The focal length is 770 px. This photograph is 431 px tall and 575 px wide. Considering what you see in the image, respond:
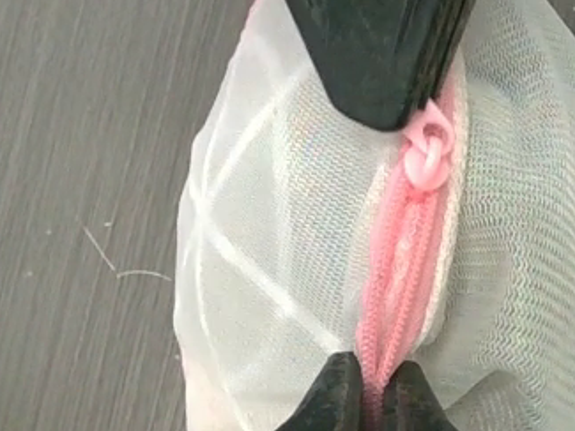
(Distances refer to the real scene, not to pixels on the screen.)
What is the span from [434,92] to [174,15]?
240 millimetres

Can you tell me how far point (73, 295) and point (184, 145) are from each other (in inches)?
3.23

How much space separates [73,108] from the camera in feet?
1.195

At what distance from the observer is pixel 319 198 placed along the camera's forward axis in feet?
0.478

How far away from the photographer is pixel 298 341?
15.2 centimetres

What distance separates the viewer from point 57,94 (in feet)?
1.222

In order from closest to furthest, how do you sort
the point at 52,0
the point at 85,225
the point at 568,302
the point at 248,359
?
the point at 568,302 → the point at 248,359 → the point at 85,225 → the point at 52,0

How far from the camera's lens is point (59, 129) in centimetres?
36.7

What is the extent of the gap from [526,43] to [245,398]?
95 mm

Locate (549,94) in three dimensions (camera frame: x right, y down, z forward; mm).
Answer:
(52, -24, 150)

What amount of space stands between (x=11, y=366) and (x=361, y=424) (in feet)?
0.928

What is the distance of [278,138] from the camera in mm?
153

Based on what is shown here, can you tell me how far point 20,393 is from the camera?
34.5 cm

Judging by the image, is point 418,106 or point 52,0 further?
point 52,0

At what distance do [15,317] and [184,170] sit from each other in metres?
0.109

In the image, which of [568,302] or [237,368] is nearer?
[568,302]

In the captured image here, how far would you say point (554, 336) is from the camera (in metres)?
0.142

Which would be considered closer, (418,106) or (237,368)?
(418,106)

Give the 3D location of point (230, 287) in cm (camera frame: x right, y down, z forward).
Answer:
(-1.2, 1.6, 16.6)

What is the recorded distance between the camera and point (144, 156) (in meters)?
0.334

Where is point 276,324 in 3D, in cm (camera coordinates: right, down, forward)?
(-0.2, 2.2, 15.6)

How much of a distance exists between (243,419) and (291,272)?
39mm

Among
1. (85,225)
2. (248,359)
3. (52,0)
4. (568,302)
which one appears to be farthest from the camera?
(52,0)
